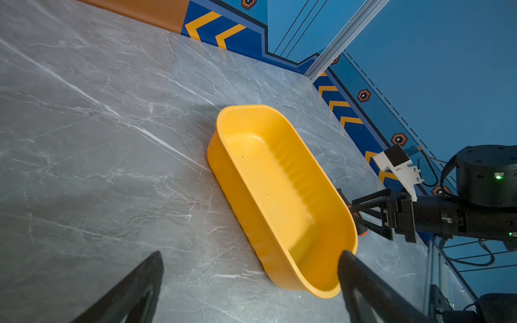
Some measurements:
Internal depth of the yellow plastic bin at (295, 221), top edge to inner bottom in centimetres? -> Roughly 6.4cm
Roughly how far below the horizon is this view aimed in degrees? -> Roughly 41°
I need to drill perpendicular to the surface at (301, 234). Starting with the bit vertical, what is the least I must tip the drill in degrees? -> Roughly 1°
